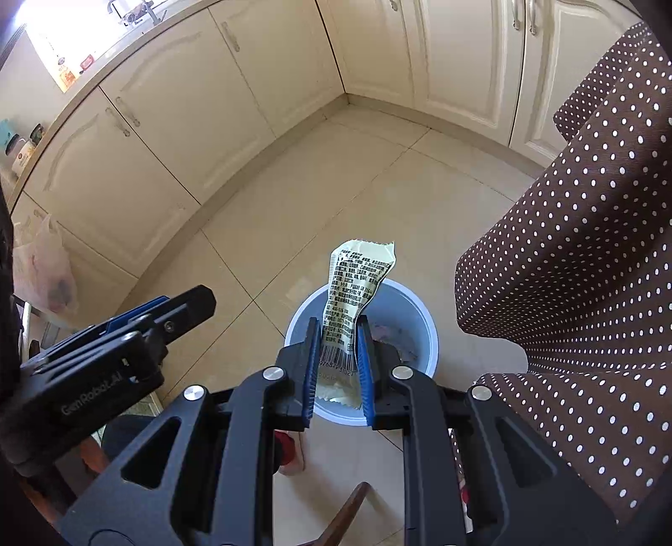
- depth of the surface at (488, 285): 10.0 inches
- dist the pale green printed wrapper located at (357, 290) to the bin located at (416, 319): 12.9 inches
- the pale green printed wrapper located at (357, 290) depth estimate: 4.7 inches
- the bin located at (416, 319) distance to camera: 16.2 inches
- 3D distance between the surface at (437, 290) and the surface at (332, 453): 20.0 inches
